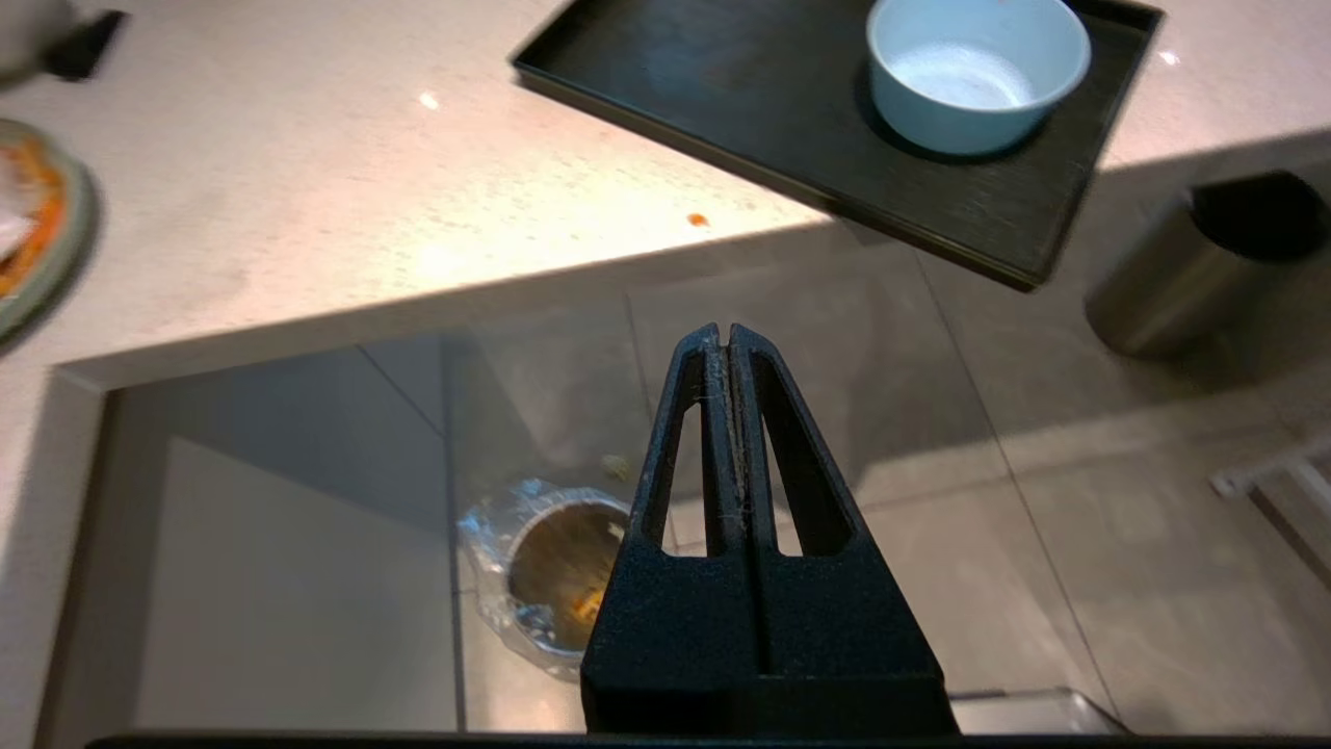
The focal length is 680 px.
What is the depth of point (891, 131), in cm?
42.3
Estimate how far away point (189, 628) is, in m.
0.467
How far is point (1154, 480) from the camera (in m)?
1.157
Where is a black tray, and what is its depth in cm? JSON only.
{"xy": [732, 76], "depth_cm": 44.9}
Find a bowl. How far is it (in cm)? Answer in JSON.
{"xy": [977, 63], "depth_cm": 42.9}
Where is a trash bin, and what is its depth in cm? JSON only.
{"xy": [1245, 227], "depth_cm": 104.6}
